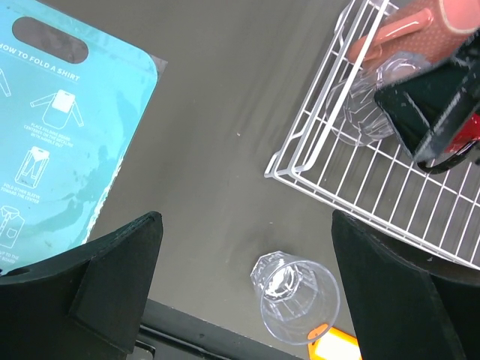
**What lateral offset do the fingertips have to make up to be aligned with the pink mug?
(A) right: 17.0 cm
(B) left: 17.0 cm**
A

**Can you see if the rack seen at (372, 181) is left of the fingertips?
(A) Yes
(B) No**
B

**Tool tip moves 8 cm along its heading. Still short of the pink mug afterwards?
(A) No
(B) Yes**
B

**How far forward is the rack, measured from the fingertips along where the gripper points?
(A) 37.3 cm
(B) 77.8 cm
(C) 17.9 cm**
C

